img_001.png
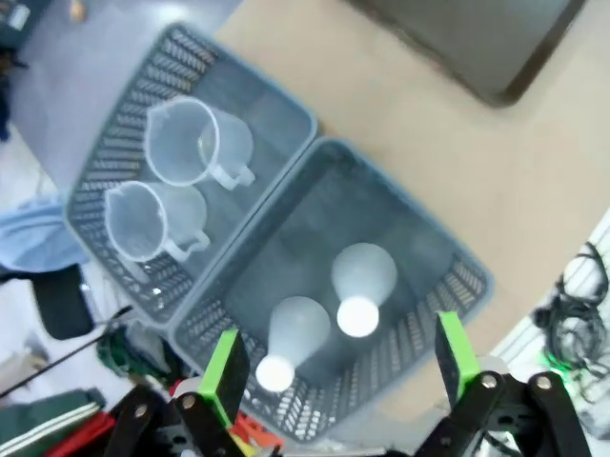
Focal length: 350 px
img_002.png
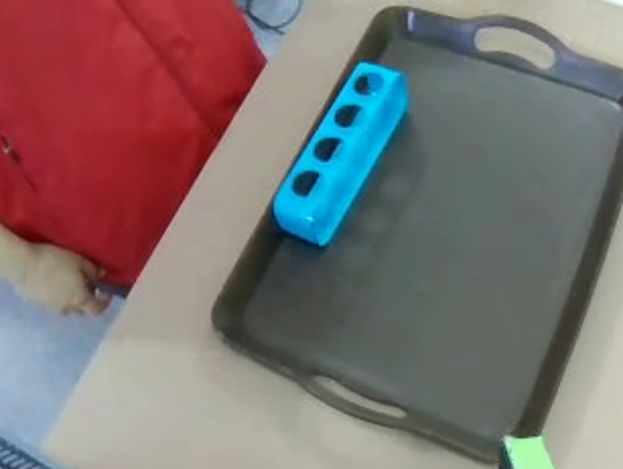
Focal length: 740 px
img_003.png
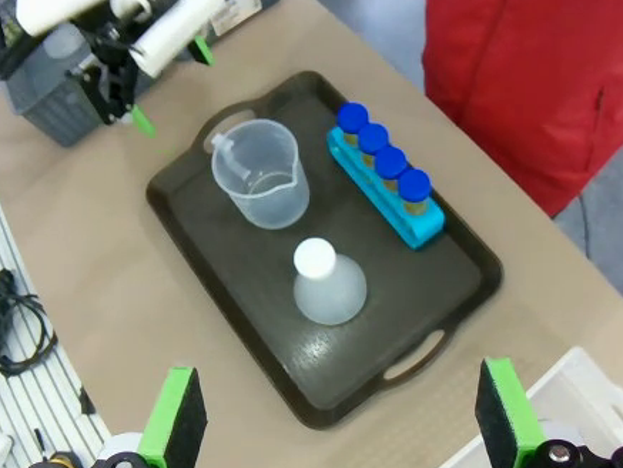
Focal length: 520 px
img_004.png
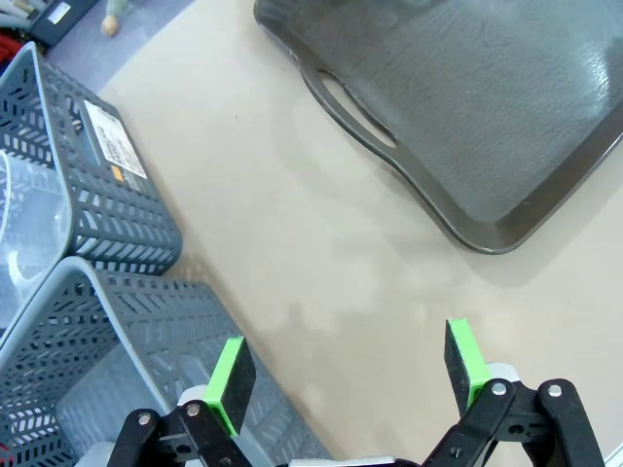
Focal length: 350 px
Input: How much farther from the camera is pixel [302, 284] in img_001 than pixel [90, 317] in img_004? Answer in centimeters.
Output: 25.3 centimetres.
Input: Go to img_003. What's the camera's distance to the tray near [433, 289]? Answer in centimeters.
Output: 58.8 centimetres.
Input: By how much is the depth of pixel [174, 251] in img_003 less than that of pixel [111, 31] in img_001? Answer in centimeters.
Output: 79.5 centimetres.
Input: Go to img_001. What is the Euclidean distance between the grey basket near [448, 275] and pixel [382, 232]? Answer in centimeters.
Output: 10.1 centimetres.
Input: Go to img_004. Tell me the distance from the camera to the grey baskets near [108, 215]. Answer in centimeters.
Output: 19.4 centimetres.
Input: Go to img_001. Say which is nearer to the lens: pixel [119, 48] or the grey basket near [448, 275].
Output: The grey basket near [448, 275].
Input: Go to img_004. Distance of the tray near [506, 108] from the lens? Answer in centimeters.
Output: 22.6 centimetres.
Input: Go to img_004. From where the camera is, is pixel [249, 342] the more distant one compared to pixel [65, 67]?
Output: No.
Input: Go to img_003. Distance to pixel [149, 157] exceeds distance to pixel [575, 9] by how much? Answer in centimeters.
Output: 29.6 centimetres.
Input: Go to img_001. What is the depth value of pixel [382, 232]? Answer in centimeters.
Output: 43.0 centimetres.
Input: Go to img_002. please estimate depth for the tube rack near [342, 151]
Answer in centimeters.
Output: 63.7 centimetres.
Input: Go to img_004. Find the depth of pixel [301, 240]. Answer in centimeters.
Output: 25.8 centimetres.
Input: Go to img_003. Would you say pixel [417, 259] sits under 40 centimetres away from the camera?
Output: No.
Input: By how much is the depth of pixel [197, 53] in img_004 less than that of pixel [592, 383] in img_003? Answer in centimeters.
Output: 17.7 centimetres.
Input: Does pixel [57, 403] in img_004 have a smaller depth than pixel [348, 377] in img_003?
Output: Yes.
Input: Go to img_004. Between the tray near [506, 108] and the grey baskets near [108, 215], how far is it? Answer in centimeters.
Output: 28.6 centimetres.
